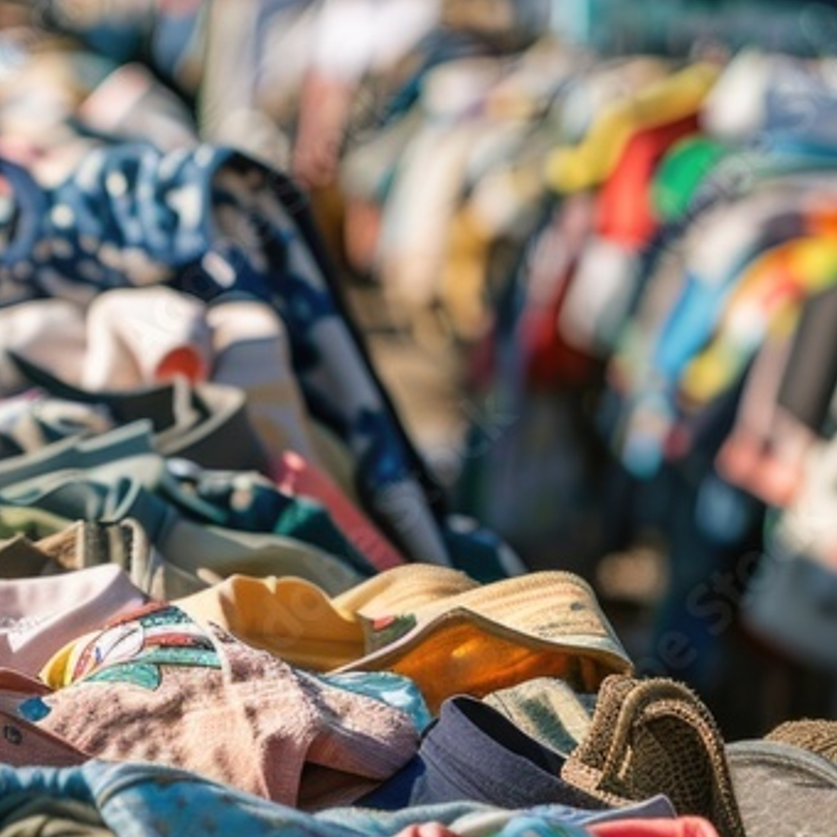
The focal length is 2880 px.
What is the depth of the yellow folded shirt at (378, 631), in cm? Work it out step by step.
Endpoints: (182, 610), (604, 610)
Physical size ≈ 33.4 cm
Size in the image = 604 - 182 = 422 px
Distance from the camera = focal length · physical size / size in the image = 2880 · 33.4 / 422 = 227.9 cm
